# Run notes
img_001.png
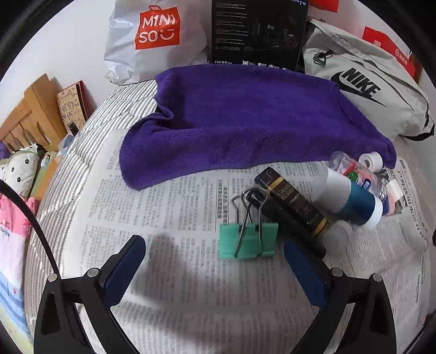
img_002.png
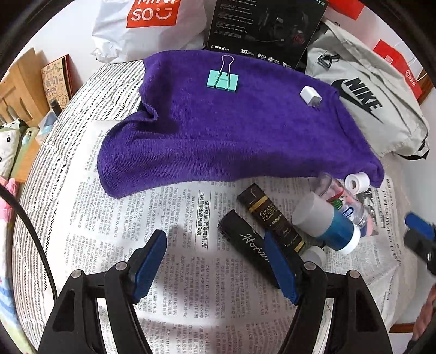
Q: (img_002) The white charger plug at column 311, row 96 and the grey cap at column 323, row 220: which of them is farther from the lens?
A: The white charger plug.
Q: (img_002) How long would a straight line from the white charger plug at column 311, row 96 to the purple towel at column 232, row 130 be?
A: Roughly 17.7cm.
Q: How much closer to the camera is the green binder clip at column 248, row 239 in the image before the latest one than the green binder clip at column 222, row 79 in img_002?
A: 8.9cm.
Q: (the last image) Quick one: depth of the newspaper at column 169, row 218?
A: Roughly 13.3cm.
